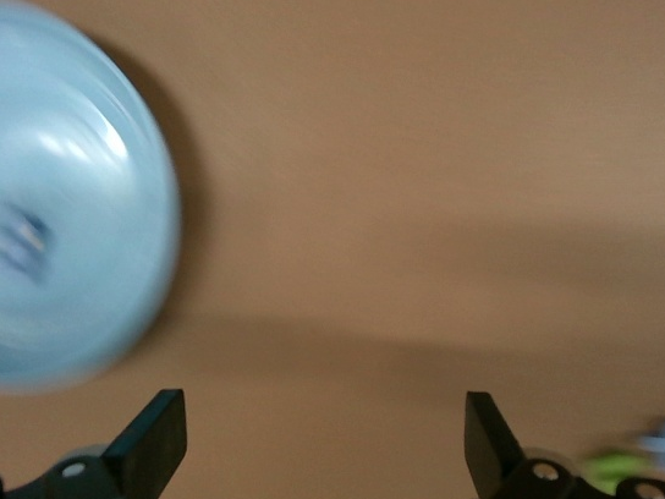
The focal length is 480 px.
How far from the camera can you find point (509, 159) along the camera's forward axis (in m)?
0.249

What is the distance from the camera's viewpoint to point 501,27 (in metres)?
0.240

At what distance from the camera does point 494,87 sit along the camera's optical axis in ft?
0.801

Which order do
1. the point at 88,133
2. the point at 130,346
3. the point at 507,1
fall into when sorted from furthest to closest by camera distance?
1. the point at 130,346
2. the point at 88,133
3. the point at 507,1

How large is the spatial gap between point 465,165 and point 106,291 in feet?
0.683

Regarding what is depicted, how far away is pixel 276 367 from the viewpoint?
0.909ft

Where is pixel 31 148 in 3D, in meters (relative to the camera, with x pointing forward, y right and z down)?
(0.267, -0.167, -0.056)

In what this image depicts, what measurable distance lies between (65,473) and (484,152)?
224mm

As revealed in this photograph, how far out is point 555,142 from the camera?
0.245m

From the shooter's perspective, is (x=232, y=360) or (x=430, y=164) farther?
(x=232, y=360)

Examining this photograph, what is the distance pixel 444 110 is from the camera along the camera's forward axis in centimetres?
24.8

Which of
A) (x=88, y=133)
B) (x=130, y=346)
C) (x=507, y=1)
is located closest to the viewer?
(x=507, y=1)

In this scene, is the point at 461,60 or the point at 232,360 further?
the point at 232,360

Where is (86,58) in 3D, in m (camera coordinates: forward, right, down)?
(0.244, -0.126, -0.098)

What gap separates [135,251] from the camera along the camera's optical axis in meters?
0.262

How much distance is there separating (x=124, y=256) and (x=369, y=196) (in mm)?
139

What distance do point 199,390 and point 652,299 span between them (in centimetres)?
26.2

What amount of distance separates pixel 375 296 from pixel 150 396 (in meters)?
0.147

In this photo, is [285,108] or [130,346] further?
[130,346]

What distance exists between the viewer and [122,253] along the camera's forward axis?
266mm

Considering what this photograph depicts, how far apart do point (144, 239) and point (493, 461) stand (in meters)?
0.206

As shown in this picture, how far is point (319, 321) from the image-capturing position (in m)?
0.271

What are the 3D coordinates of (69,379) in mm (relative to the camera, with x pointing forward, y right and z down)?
(291, -157, 78)
